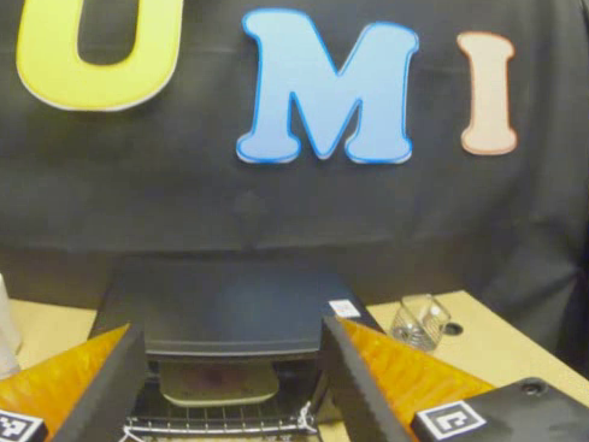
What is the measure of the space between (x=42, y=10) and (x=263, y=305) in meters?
0.691

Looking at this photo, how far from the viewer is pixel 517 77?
0.804 meters

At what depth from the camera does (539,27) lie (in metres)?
0.788

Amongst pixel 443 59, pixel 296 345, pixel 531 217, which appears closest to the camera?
pixel 296 345

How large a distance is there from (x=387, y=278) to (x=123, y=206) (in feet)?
1.985

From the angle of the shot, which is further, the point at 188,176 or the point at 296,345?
the point at 188,176

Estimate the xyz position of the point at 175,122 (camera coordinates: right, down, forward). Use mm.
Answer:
(-210, -197, 638)

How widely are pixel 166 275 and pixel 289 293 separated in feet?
0.612

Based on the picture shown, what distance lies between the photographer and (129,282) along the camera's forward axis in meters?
0.518

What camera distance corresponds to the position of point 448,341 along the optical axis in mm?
734

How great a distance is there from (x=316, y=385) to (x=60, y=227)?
1.824ft

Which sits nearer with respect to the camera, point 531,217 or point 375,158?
point 375,158

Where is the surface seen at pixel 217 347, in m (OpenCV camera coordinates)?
(-0.079, 0.163, 0.404)

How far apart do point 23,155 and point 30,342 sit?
408mm

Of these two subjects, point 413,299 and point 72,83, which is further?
point 413,299

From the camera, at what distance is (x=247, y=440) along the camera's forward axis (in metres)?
0.455

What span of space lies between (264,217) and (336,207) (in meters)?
0.148

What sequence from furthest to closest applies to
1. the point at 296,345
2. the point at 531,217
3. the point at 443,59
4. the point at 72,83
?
1. the point at 531,217
2. the point at 443,59
3. the point at 72,83
4. the point at 296,345

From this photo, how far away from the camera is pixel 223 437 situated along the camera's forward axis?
0.452 m

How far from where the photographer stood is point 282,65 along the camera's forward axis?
652mm

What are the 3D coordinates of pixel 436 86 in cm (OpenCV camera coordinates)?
(32.0, -31.1, 74.8)

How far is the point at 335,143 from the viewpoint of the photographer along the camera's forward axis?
28.85 inches

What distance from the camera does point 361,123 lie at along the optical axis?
2.399 feet
